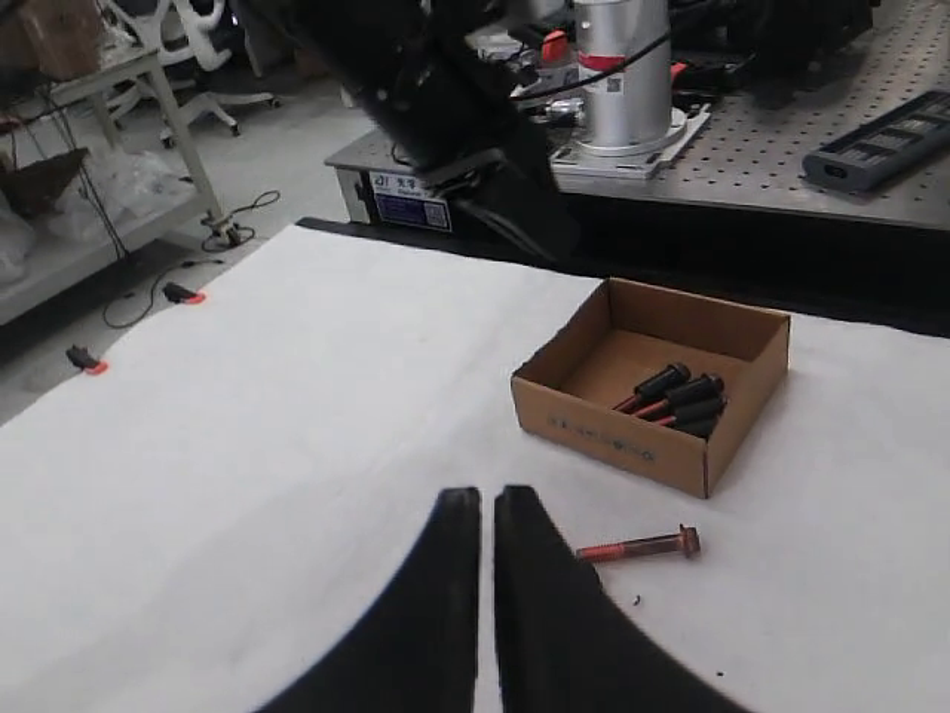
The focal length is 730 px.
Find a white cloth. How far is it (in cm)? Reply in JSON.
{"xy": [213, 501], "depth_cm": 55.9}
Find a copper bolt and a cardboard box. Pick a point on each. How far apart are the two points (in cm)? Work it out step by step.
Copper bolt: at (685, 542), depth ≈ 43.4 cm
Cardboard box: at (634, 327), depth ≈ 62.0 cm
Offset across the image ≈ 12.7 cm
Depth offset = 62.0 - 43.4 = 18.6 cm
Distance = √(offset across the image² + depth offset²) = √(12.7² + 18.6²) = 22.5 cm
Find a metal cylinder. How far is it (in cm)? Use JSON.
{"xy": [631, 103], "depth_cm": 73.0}
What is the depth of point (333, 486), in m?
0.546
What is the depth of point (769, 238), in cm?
65.7
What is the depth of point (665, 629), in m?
0.408
